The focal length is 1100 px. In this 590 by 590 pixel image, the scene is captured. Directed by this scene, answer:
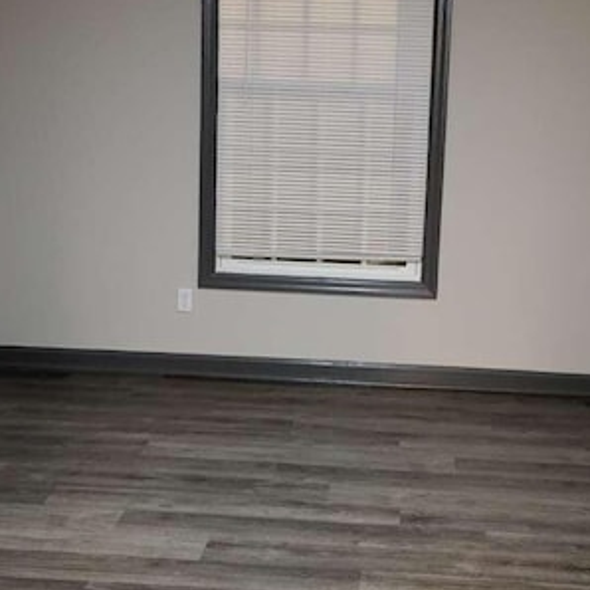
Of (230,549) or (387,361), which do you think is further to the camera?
(387,361)

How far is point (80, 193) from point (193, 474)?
5.72ft

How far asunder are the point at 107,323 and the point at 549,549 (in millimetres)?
2639

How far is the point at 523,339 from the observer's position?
523cm

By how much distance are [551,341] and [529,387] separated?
243 millimetres

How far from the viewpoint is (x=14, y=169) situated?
5.30 metres

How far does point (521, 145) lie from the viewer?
5034mm

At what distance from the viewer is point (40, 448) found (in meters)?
4.40

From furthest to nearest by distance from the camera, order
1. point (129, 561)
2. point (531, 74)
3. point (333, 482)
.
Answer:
point (531, 74)
point (333, 482)
point (129, 561)

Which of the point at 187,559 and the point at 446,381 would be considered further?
the point at 446,381

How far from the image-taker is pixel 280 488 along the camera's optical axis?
159 inches

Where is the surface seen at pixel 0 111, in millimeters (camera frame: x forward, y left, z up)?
(5242, 1389, 866)

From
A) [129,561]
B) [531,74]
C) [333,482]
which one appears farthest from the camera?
[531,74]

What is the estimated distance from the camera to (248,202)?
526 cm

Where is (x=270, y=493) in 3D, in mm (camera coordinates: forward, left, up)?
(3976, 88, -719)

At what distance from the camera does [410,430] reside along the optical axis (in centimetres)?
471

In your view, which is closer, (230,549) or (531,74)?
(230,549)

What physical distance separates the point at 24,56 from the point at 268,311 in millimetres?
1658

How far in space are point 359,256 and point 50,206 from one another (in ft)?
4.93

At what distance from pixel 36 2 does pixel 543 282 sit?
8.87 ft

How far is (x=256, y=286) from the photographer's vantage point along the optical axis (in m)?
5.31

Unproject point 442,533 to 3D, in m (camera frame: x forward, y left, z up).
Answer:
(3.67, -0.49, -0.80)

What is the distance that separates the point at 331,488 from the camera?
4.05m
